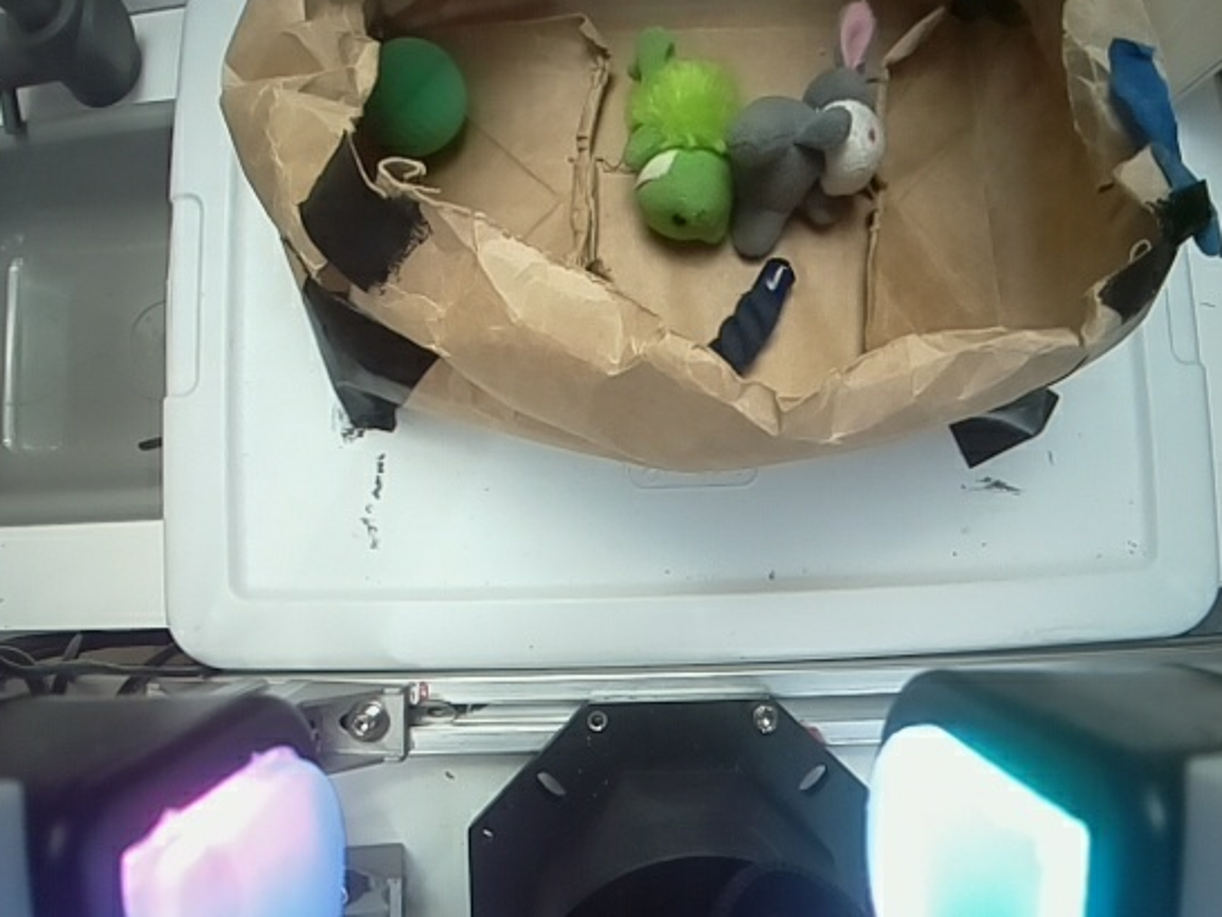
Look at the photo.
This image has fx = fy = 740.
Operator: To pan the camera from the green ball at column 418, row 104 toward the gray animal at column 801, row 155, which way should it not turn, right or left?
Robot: Left
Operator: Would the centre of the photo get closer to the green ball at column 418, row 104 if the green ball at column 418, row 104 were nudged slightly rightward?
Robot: Yes
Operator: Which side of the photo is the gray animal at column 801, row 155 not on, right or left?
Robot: Left
